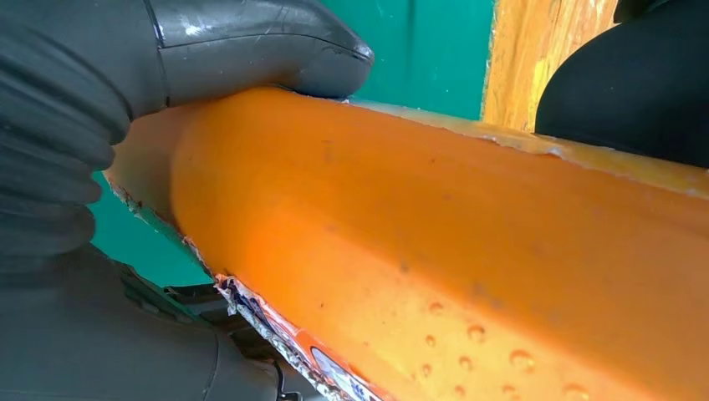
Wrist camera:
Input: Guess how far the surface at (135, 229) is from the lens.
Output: About 0.261 meters.
